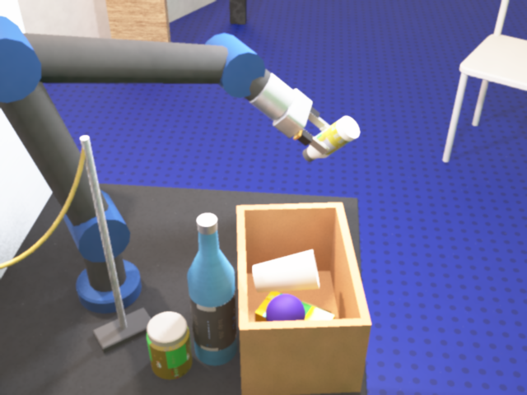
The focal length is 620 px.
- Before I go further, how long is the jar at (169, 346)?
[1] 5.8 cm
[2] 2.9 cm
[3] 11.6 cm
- 3
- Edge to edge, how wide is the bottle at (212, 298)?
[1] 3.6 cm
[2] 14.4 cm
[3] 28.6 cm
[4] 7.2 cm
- 4
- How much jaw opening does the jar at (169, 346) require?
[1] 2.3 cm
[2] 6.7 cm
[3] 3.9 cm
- 2
